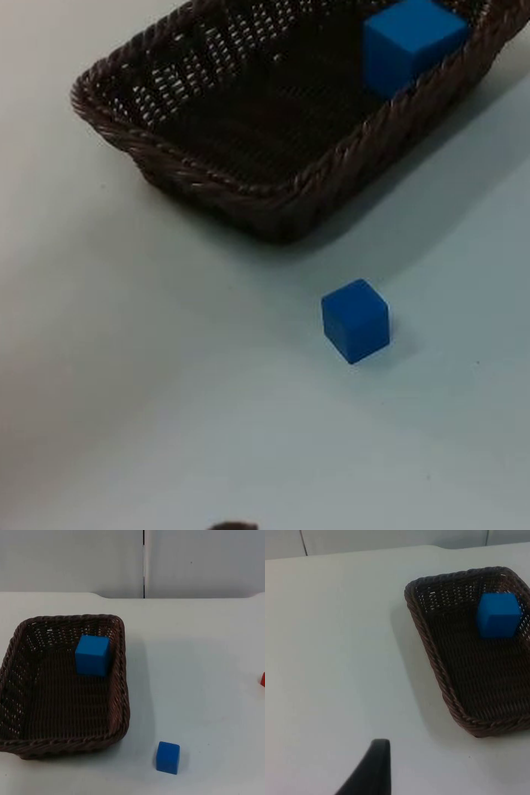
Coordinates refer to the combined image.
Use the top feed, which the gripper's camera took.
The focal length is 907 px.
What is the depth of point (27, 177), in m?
0.629
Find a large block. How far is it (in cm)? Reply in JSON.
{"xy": [412, 41], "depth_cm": 59.0}
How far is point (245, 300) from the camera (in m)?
0.539
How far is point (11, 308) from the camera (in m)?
0.548
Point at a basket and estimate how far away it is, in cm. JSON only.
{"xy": [269, 200], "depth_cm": 50.2}
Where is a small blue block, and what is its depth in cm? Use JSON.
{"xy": [356, 322], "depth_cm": 48.4}
